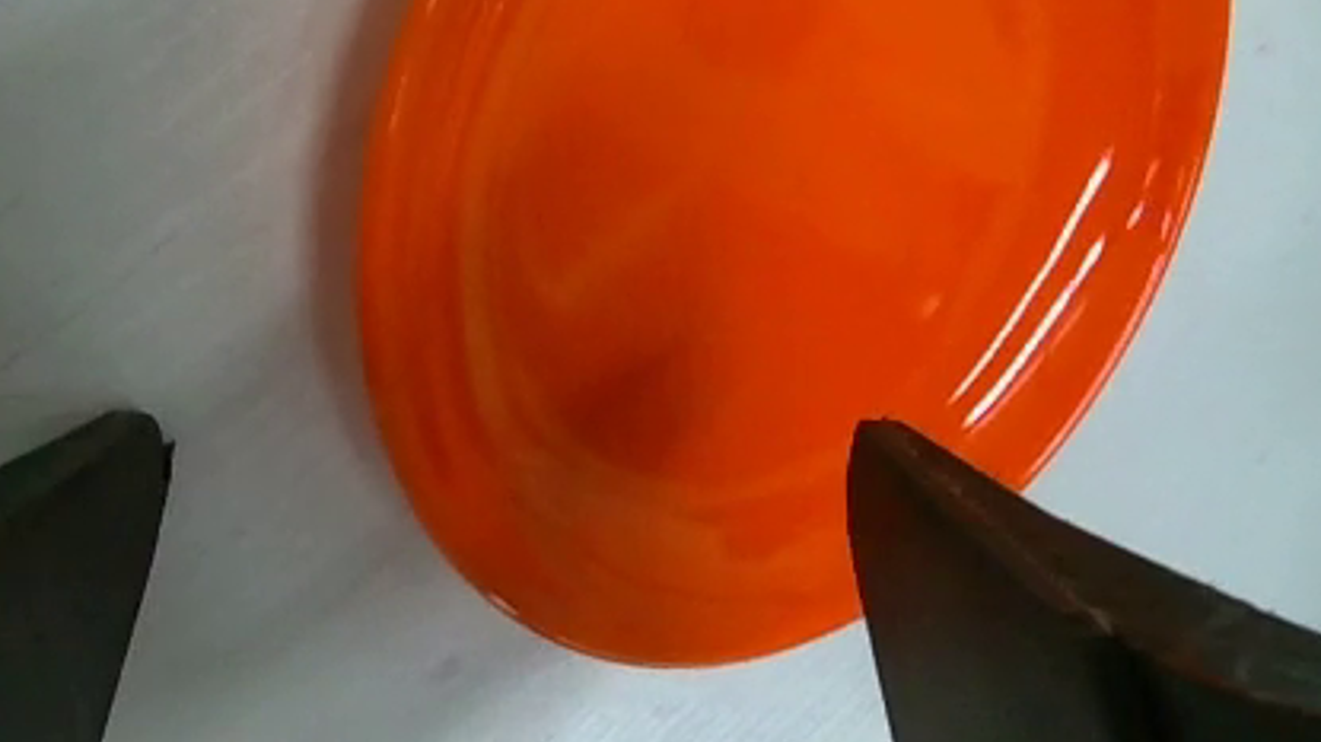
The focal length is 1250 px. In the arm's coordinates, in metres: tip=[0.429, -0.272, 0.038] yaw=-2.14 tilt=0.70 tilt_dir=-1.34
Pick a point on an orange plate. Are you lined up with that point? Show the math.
Orange plate: at (797, 119)
Going straight down, the gripper lands at: (460, 412)
Error right in the image: about 0.056 m
Error up in the image: about 0.029 m
Image right, in the arm's axes = (cos(yaw), sin(yaw)) = (cos(-2.14), sin(-2.14)) = (-0.539, -0.842)
Image up, in the arm's axes = (-sin(yaw), cos(yaw)) = (0.842, -0.539)
Move = error right * image right + error up * image up = 0.056 * (-0.539, -0.842) + 0.029 * (0.842, -0.539) = (-0.006, -0.063) m
New position = tip + move = (0.429, -0.272) + (-0.006, -0.063) = (0.423, -0.335) m
Distance to move = sqrt((-0.006)^2 + (-0.063)^2) = 0.063 m
Lined up (within 0.02 m)? 0.063 >= 0.02, so no
